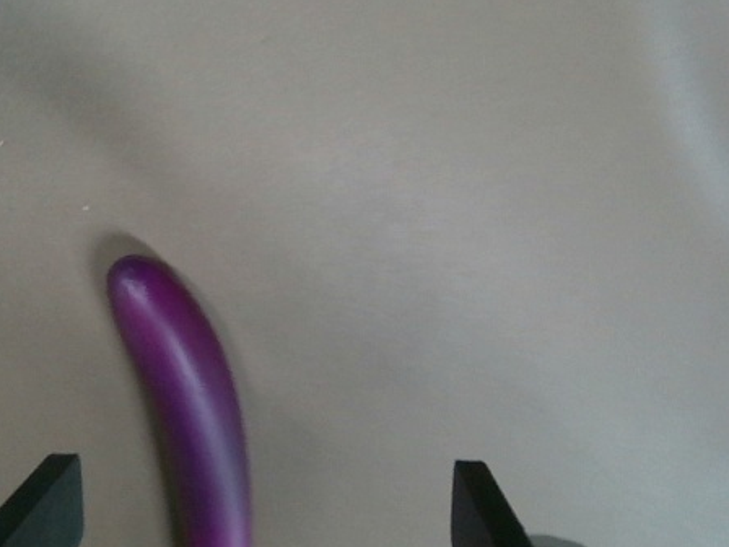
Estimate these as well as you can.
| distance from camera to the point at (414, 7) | 29 cm |
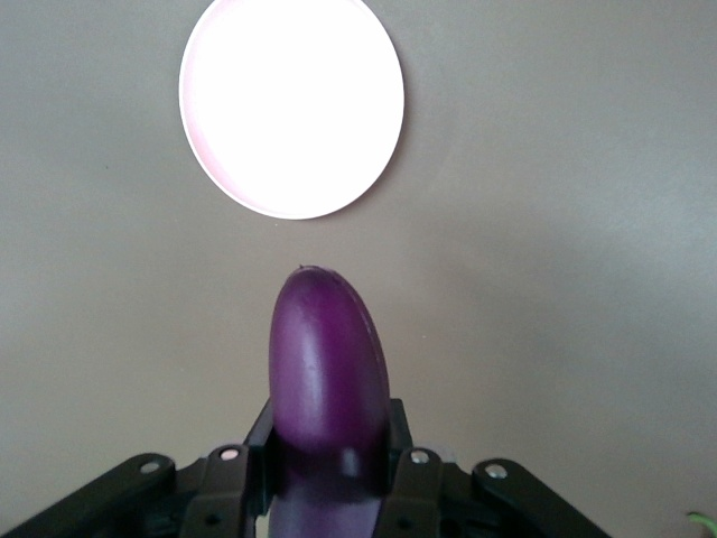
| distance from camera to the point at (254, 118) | 39 cm |
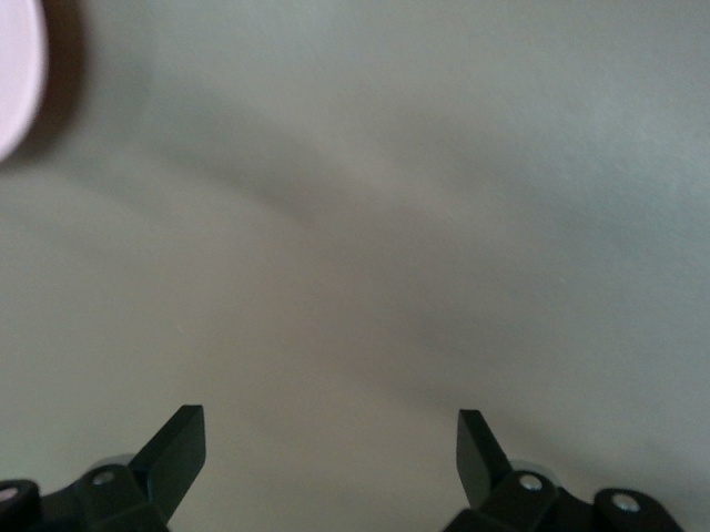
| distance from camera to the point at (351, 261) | 29 cm |
